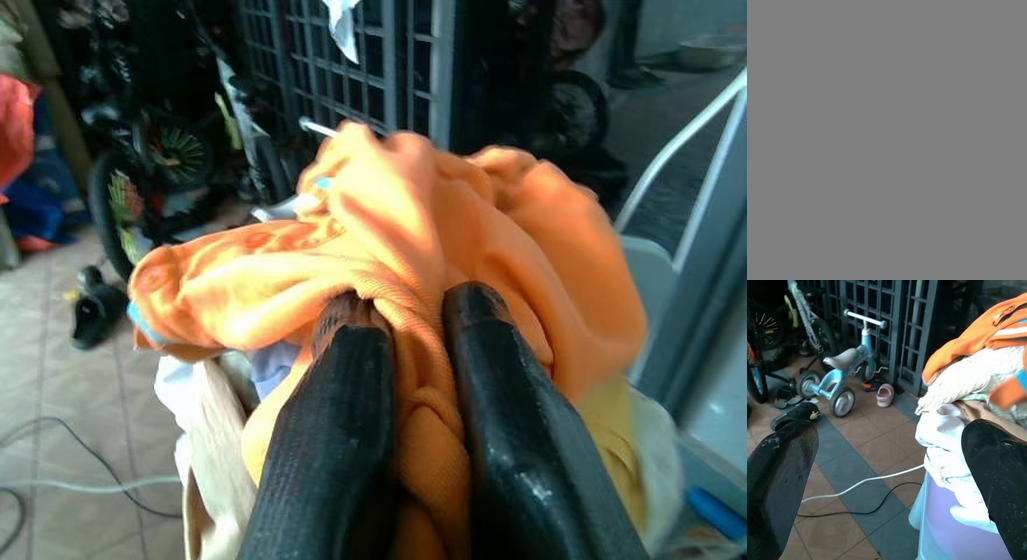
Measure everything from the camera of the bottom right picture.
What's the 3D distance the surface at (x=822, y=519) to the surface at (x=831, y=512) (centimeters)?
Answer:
Just about 4.2 cm.
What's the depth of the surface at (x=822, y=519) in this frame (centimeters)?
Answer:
Maybe 89.1 cm.
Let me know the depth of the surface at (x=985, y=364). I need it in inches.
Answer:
11.7 in or so.
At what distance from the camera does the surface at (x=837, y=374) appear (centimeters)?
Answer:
That's 129.6 cm.
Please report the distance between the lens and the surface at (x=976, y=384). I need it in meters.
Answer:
Depth: 0.300 m.
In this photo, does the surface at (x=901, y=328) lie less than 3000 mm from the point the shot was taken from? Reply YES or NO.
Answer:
YES
